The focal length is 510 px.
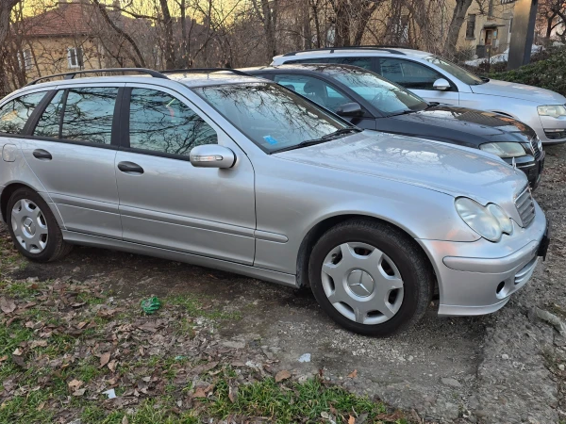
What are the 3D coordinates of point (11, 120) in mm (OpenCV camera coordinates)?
(-2468, -838, 4489)

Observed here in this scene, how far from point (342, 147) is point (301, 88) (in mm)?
2783

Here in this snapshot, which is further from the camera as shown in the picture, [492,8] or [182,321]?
[492,8]

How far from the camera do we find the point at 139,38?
620 inches

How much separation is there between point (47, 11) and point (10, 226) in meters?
14.3

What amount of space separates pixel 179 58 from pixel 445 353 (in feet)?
43.9

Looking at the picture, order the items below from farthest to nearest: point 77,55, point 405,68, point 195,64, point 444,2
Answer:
1. point 77,55
2. point 195,64
3. point 444,2
4. point 405,68

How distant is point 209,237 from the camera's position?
351 cm

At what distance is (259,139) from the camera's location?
136 inches

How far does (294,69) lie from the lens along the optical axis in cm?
624

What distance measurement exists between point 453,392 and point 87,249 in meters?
3.57

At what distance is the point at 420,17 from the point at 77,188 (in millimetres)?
10626

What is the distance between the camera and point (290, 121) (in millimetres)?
3872

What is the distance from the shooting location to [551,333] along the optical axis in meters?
3.25

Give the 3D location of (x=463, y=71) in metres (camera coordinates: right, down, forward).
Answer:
(2.88, -2.26, 8.35)

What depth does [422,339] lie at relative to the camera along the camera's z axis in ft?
10.4

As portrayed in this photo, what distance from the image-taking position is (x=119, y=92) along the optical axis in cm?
390

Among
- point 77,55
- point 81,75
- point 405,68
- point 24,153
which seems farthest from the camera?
point 77,55

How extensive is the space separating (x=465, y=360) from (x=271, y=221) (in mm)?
1394

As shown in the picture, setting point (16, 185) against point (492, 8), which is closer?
point (16, 185)

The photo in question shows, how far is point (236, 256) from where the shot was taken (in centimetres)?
346

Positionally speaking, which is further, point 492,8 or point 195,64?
point 492,8

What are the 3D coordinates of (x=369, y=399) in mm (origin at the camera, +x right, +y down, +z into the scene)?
(438, 955, 2631)
